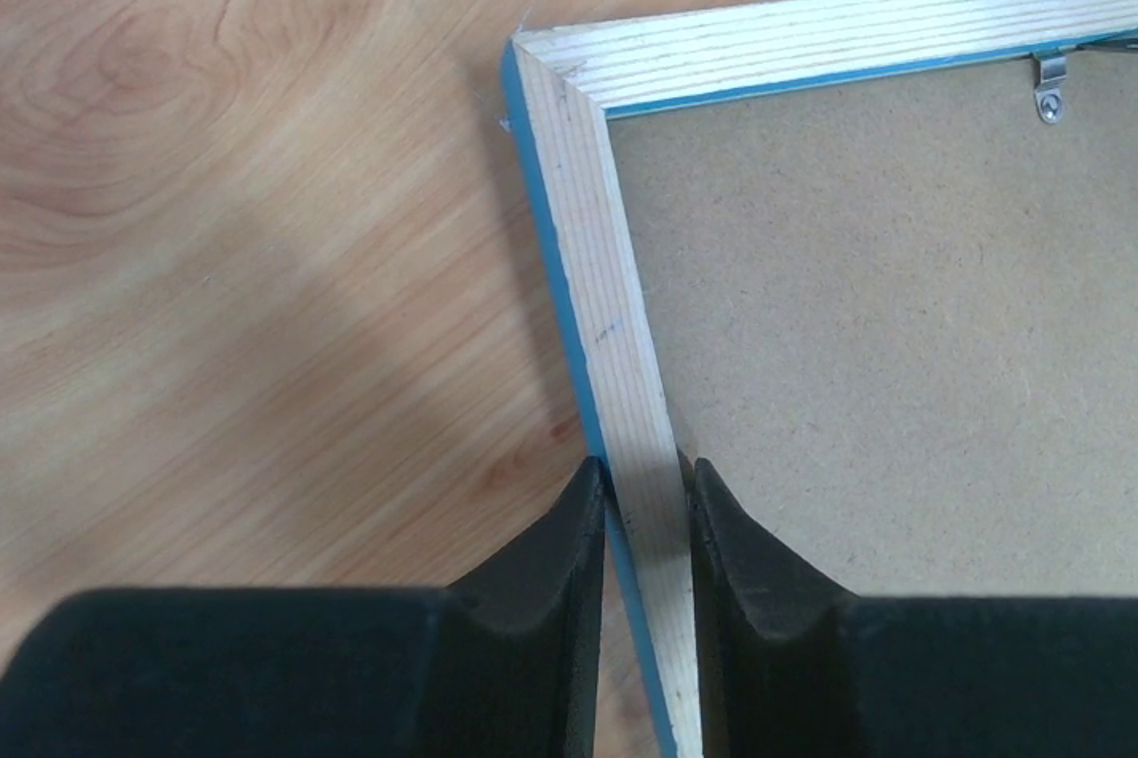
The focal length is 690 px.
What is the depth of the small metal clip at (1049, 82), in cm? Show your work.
Real size ≈ 1.7 cm
Endpoints: (1049, 51), (1049, 123)
Size in pixels = 123 − 51 = 72 px
Distance = focal length × real size / size in pixels = 690 × 1.7 / 72 = 16.3 cm
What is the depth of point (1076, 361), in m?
0.186
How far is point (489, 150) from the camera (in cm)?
14.0
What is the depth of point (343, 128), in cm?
13.1
